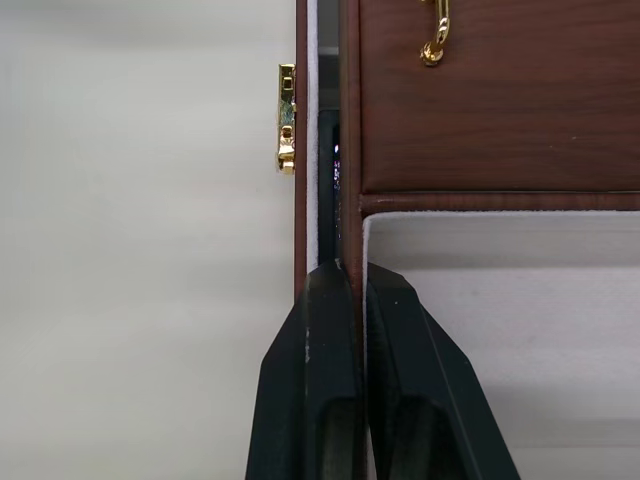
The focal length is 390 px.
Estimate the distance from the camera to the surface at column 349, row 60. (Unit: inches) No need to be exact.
3

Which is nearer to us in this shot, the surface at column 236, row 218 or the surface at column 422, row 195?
surface at column 422, row 195

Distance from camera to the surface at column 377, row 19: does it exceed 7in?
No

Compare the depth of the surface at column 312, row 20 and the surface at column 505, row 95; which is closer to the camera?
surface at column 505, row 95

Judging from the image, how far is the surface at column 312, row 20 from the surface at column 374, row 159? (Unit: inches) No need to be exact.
3

